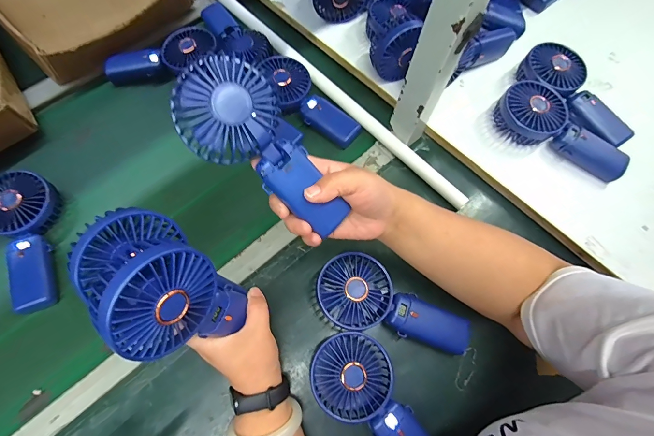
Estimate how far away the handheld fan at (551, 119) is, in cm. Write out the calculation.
Edges: (499, 99), (629, 164)
Physical size ≈ 20.6 cm
Size in the image = sqrt((629 - 499)^2 + (164 - 99)^2) = 145 px
Focal length ≈ 340 px
Distance = focal length * physical size / size in the image = 340 * 20.6 / 145 = 48.3 cm
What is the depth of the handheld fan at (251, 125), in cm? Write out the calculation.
Edges: (185, 69), (340, 224)
Physical size ≈ 19.1 cm
Size in the image = sqrt((340 - 185)^2 + (224 - 69)^2) = 219 px
Distance = focal length * physical size / size in the image = 340 * 19.1 / 219 = 29.7 cm
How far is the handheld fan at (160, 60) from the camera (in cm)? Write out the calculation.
Edges: (109, 80), (215, 38)
Physical size ≈ 18.6 cm
Size in the image = sqrt((215 - 109)^2 + (80 - 38)^2) = 114 px
Distance = focal length * physical size / size in the image = 340 * 18.6 / 114 = 55.5 cm
